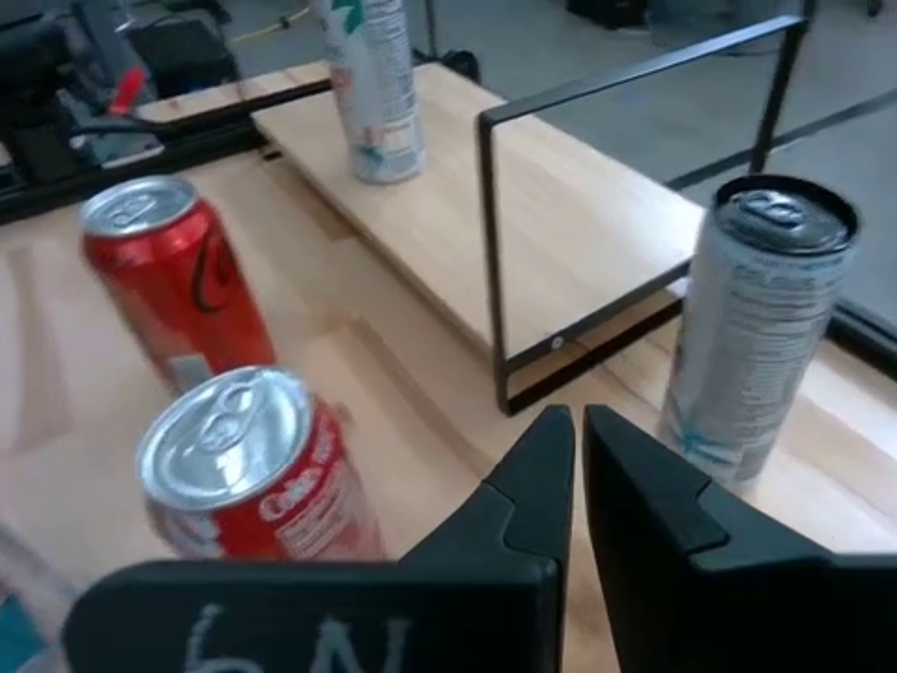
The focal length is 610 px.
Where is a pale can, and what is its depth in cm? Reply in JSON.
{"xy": [776, 245], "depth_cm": 21.1}
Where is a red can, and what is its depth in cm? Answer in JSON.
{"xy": [156, 243], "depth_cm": 28.7}
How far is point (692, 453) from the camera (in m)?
0.290
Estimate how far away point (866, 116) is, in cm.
250.1
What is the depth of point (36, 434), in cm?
34.9
